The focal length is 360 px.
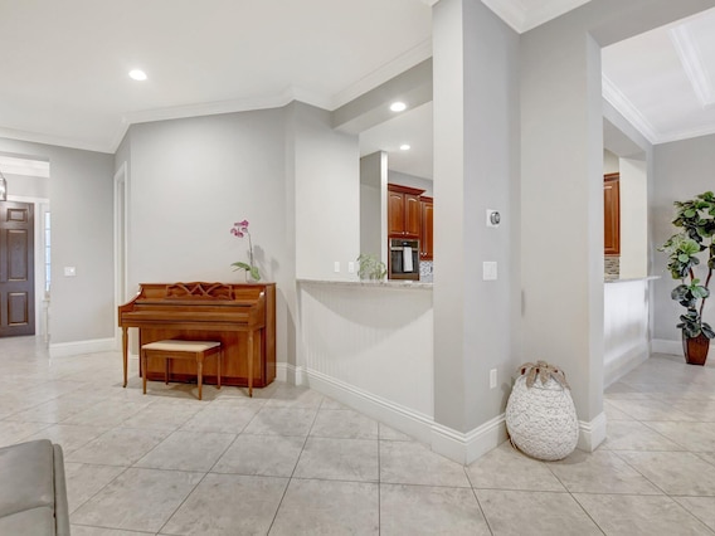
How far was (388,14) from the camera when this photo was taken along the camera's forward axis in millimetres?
2407

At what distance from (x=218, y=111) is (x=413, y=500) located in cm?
374

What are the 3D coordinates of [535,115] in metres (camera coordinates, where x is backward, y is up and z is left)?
(-2.42, 1.00, -1.16)

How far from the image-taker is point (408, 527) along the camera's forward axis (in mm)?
1556

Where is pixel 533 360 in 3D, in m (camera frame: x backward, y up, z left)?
(-2.44, -0.61, -1.15)

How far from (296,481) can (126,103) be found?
390 centimetres

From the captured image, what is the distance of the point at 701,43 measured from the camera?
9.60 ft

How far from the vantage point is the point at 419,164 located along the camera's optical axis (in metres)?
5.78

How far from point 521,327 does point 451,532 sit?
1.39 m

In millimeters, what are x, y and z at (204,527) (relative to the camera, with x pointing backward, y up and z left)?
(-1521, -1124, 664)

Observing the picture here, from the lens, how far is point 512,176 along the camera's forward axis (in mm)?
2446

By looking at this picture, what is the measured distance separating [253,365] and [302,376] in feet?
1.57

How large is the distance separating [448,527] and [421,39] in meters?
3.03

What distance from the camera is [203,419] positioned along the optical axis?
2613 millimetres

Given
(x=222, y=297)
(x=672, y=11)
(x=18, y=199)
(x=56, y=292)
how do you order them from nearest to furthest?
(x=672, y=11)
(x=222, y=297)
(x=56, y=292)
(x=18, y=199)

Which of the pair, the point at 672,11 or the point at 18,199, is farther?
the point at 18,199

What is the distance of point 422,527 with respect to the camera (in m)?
1.56

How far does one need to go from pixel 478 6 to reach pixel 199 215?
302 cm

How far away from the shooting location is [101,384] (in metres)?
3.36

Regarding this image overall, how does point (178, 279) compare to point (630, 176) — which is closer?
point (178, 279)

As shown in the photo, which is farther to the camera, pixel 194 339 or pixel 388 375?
pixel 194 339

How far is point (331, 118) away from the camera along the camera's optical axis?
365cm

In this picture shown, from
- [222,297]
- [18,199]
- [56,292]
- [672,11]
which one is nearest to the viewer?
[672,11]
